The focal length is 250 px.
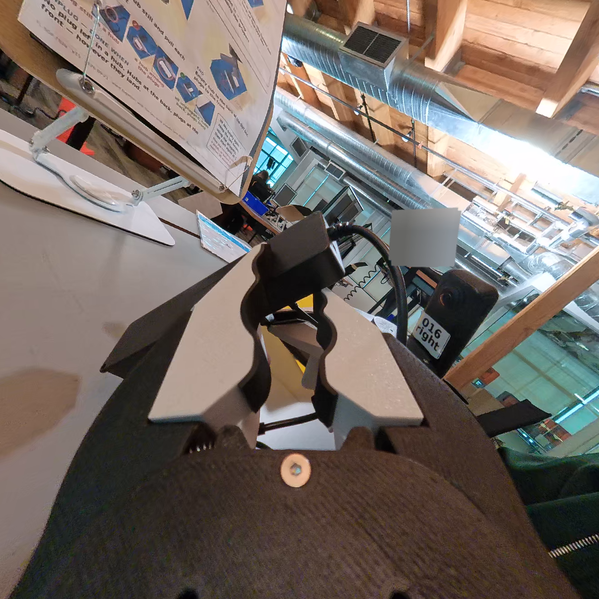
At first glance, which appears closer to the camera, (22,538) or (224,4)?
(22,538)

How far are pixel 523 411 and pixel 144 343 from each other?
2232 millimetres

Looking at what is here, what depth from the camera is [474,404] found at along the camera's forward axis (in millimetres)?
3935

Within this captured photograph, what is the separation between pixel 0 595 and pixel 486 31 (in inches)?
161.24

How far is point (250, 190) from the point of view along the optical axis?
3.587 metres

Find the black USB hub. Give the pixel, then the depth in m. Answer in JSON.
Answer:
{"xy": [301, 249], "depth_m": 0.124}

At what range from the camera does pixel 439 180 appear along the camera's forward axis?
4892mm

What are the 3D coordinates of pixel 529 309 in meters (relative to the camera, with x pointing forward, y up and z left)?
(2.383, -0.090, -2.181)

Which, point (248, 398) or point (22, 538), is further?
point (22, 538)

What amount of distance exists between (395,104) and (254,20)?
3227 mm

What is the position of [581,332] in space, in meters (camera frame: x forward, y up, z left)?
(4.248, -0.551, -4.764)

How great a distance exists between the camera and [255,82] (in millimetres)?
416

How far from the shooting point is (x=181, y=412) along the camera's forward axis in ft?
0.211

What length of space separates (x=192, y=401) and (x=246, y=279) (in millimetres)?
57

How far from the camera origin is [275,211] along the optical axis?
3.171 metres

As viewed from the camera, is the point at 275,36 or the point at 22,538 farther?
the point at 275,36

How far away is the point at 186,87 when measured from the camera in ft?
1.065

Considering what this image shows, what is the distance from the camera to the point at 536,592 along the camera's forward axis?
3.7cm
